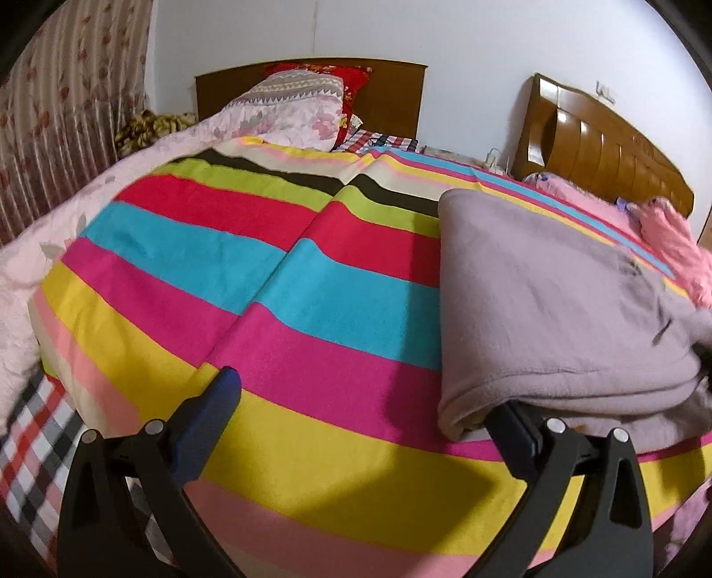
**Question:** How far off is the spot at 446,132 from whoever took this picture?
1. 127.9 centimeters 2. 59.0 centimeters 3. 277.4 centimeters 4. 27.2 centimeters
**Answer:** 1. 127.9 centimeters

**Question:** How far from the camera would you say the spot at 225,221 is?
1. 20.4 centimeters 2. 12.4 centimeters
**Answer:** 1. 20.4 centimeters

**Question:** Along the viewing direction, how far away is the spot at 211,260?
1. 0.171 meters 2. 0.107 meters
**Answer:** 1. 0.171 meters

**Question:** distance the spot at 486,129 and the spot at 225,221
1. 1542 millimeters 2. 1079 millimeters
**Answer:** 1. 1542 millimeters

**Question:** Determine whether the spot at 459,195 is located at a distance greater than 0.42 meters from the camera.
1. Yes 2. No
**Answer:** 2. No

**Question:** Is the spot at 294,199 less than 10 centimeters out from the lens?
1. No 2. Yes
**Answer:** 1. No

